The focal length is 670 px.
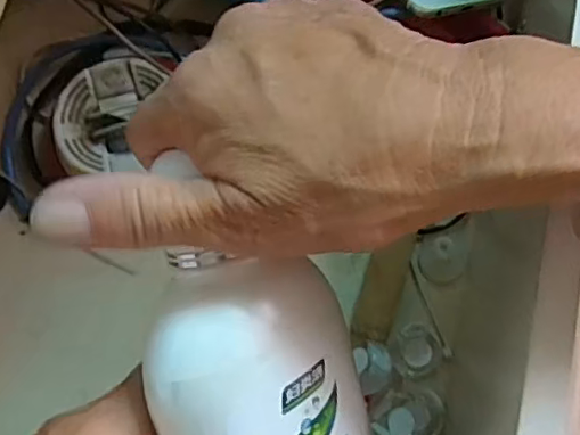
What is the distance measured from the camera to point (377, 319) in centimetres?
39.9

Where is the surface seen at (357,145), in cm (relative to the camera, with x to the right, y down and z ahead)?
(1.8, -1.9, 17.8)

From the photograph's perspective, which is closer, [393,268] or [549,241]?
[549,241]

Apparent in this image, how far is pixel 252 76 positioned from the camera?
0.622 ft

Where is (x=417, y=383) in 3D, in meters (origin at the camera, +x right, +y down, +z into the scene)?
(0.076, 0.098, 0.394)

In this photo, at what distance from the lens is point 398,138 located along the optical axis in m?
0.175

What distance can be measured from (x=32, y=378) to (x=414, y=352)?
242 millimetres

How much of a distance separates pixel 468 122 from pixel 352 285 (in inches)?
10.08

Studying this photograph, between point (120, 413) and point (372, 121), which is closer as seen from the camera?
point (372, 121)

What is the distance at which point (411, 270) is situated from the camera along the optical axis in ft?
1.348

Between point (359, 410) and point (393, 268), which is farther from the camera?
point (393, 268)

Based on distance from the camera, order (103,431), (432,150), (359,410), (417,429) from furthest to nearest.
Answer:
(417,429)
(359,410)
(103,431)
(432,150)

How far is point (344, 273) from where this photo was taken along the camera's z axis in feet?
1.382

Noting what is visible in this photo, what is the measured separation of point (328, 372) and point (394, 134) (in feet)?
0.320

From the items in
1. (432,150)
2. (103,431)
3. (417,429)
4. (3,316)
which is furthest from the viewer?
(3,316)

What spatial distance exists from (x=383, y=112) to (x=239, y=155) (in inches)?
1.62

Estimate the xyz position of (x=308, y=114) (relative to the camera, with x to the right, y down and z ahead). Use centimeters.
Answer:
(0.5, -2.8, 18.2)

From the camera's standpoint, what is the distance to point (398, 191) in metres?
0.179

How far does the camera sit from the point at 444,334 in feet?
1.313

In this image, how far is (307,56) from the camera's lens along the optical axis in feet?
0.624

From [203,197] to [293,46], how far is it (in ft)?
0.166

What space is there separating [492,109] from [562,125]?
18 millimetres

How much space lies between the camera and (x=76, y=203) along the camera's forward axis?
0.192 metres
